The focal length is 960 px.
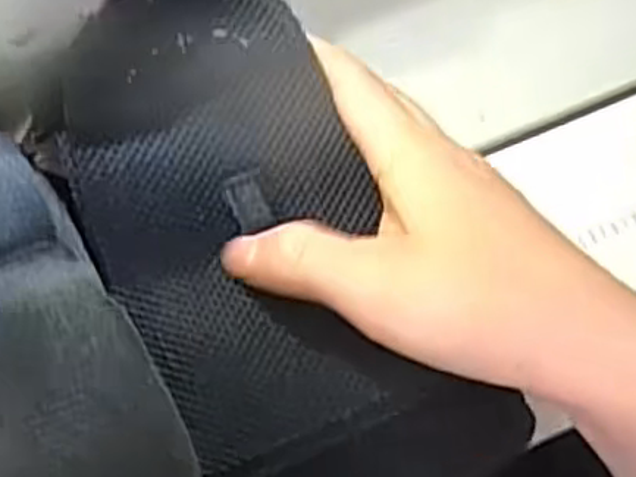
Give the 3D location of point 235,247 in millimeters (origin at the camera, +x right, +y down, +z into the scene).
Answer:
(-26, 3, 295)

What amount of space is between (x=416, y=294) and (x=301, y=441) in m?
0.060

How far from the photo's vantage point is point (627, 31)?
423 millimetres

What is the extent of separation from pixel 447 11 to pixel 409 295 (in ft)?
0.612

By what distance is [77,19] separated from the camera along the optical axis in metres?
0.282

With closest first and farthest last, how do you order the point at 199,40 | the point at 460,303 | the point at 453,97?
the point at 460,303 → the point at 199,40 → the point at 453,97

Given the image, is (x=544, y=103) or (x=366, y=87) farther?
(x=544, y=103)

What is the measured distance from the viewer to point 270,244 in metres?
0.279

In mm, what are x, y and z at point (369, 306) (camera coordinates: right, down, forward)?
(14, 19, 272)

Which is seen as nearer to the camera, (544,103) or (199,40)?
(199,40)

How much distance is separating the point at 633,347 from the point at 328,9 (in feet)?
0.679

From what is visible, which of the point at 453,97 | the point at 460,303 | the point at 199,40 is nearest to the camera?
the point at 460,303

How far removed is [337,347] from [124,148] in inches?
3.49

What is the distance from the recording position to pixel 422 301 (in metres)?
0.269

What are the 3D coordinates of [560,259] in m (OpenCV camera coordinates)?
(0.068, 0.006, 0.274)

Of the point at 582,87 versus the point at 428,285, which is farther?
the point at 582,87

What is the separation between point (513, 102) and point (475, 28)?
37mm

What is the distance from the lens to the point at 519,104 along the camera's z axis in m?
0.406

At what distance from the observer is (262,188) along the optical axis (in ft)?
0.988

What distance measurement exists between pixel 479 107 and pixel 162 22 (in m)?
0.162

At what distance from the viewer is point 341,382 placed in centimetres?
29.3

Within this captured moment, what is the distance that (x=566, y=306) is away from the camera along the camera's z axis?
268 millimetres

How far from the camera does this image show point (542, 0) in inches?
16.51
